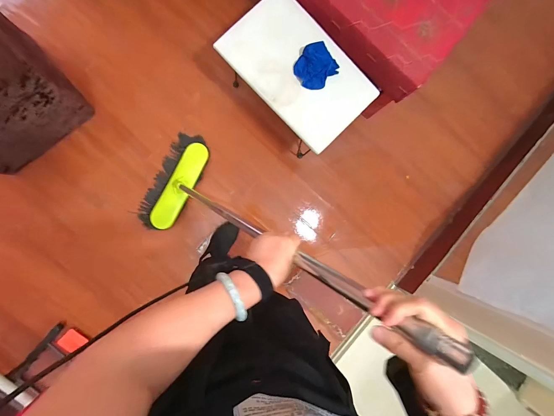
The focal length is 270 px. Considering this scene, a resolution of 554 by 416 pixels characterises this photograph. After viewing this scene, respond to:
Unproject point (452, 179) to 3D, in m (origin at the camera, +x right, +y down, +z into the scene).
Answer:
(0.879, -0.144, 1.366)

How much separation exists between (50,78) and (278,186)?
91.8 cm

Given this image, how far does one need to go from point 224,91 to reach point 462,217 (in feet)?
3.841

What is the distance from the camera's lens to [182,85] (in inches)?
50.74

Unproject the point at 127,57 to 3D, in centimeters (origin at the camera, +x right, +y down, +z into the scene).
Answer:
(-68.4, -69.0, 125.2)

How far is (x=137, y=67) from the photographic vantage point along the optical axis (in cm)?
127.3

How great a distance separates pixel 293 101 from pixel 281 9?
0.959ft

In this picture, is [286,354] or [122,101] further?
[122,101]

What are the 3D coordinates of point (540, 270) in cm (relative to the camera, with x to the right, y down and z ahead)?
(72.6, 17.3, 75.2)

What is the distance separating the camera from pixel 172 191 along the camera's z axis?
1.088m

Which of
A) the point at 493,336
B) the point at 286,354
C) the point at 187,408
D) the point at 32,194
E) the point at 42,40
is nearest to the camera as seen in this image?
the point at 187,408

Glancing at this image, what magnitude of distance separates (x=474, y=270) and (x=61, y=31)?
72.24 inches

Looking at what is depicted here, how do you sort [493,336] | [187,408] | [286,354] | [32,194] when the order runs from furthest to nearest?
[32,194], [493,336], [286,354], [187,408]

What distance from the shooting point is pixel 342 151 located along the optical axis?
125.4 cm

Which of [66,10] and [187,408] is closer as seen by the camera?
[187,408]

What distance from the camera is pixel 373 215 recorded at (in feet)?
4.281

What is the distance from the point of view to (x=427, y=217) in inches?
50.96

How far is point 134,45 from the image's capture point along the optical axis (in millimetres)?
1251

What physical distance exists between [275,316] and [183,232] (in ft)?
2.387

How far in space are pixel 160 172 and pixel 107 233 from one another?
0.391 metres

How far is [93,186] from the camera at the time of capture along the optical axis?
4.061ft

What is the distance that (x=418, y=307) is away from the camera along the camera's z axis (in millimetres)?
270
